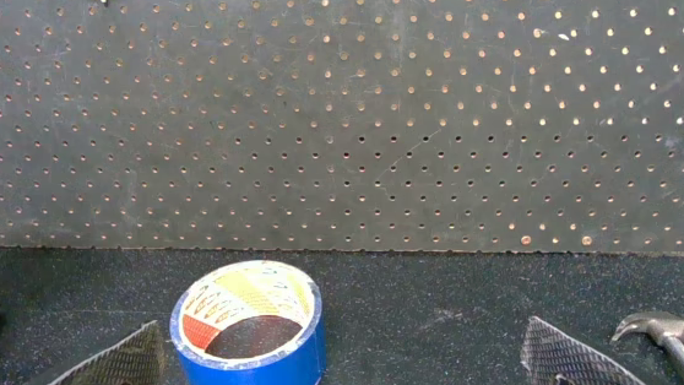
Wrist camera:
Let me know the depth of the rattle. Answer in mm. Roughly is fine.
not found

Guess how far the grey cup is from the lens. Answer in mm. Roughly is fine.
not visible

Work out how far the blue tape roll is from the camera's viewpoint. Answer in mm. Roughly is fine.
286

which is nearer, the spot at pixel (171,25) or the spot at pixel (618,350)
spot at pixel (618,350)

